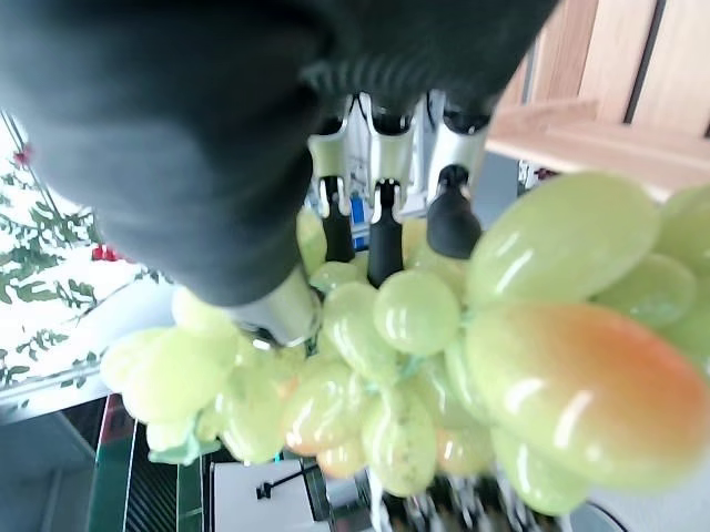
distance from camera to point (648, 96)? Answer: Point (648, 96) sits about 32.2 centimetres away.
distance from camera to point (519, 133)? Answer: Point (519, 133) sits about 34.3 centimetres away.
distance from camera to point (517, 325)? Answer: Point (517, 325) sits about 7.4 centimetres away.
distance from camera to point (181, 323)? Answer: Point (181, 323) sits about 11.0 centimetres away.
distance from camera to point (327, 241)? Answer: Point (327, 241) sits about 14.8 centimetres away.
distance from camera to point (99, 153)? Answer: Point (99, 153) sits about 4.7 centimetres away.
